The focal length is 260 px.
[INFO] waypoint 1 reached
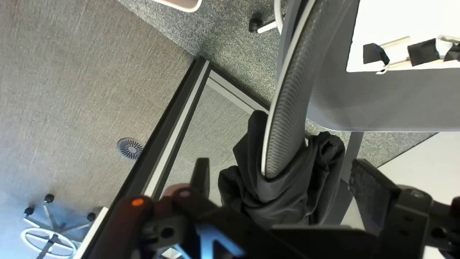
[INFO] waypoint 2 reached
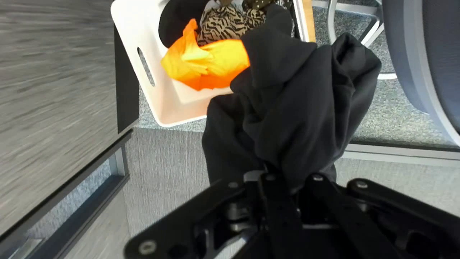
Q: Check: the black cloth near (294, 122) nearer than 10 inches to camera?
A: Yes.
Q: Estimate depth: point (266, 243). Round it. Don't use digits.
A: Three inches.
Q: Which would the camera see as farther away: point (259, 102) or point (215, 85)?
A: Point (215, 85).
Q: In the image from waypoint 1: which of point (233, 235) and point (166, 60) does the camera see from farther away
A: Point (166, 60).
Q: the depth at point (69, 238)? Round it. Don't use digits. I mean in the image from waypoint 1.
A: One hundred eleven inches.
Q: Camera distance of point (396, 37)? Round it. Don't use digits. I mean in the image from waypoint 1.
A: Twenty-two inches.
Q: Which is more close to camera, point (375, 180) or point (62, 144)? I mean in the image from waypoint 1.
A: Point (375, 180).
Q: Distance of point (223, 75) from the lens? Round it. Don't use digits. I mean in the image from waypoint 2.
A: Twenty-six inches.
